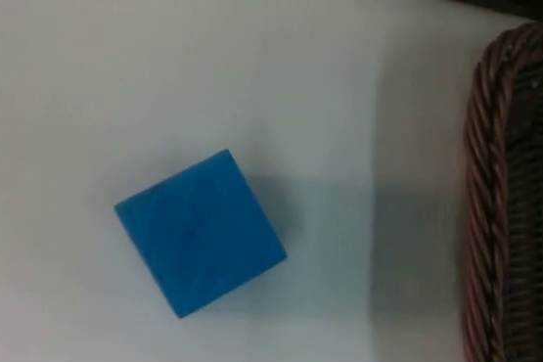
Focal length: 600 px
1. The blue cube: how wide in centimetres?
About 4.9 centimetres.
